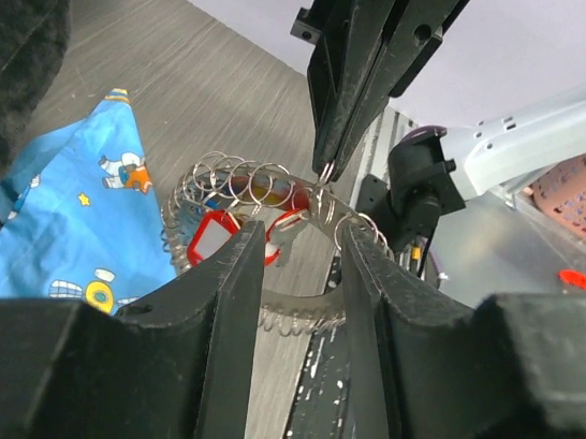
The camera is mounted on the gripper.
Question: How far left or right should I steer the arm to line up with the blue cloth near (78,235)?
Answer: 6.9 in to the left

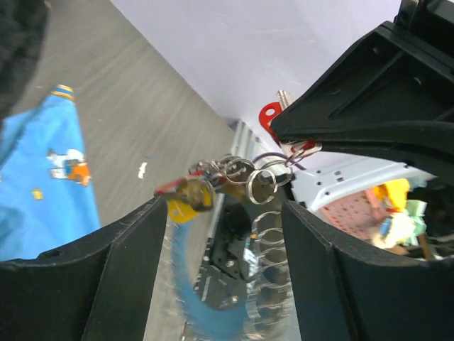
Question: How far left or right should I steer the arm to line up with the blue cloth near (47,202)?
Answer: 7.1 in to the left

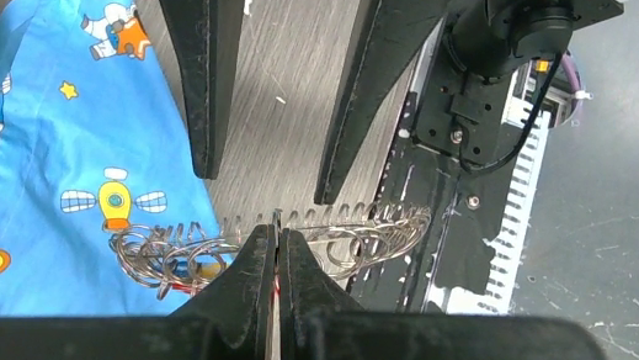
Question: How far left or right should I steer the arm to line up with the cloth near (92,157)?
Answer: 5.1 in to the left

